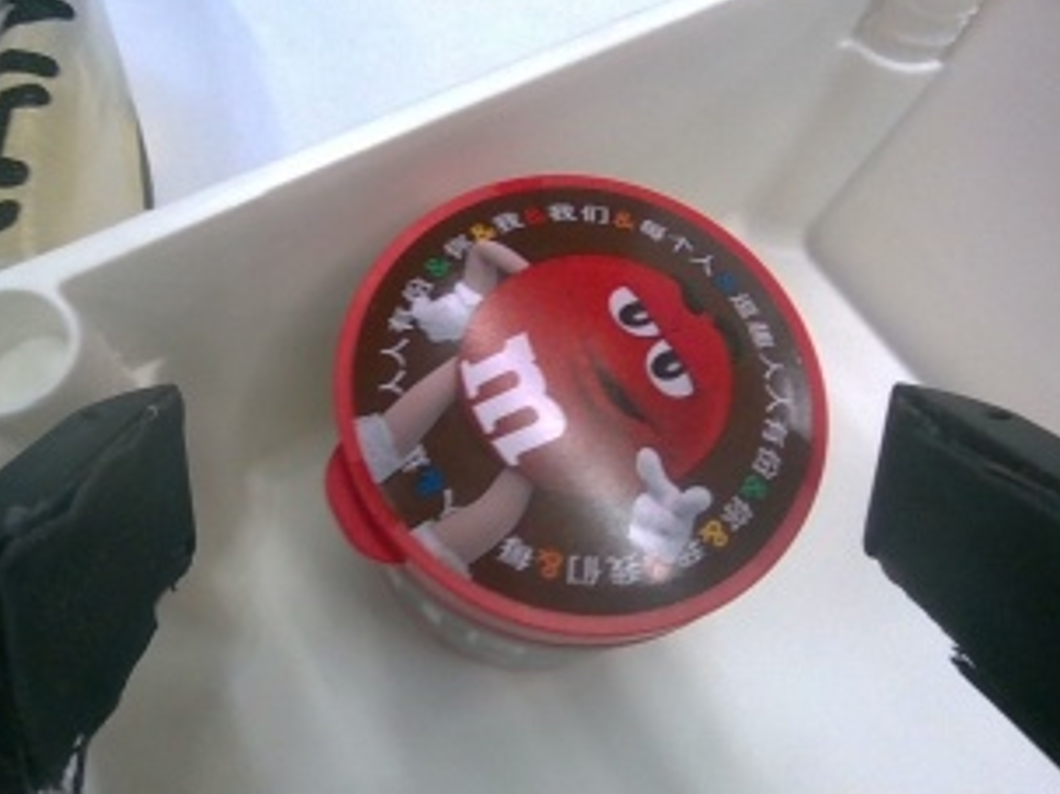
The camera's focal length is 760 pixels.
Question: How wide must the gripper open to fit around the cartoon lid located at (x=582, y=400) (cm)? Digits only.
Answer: 6.2

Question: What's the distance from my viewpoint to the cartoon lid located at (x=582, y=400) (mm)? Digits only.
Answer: 94

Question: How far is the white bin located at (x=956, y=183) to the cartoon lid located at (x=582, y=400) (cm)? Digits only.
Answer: 12.2

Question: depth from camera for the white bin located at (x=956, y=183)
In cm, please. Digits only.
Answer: 16.2

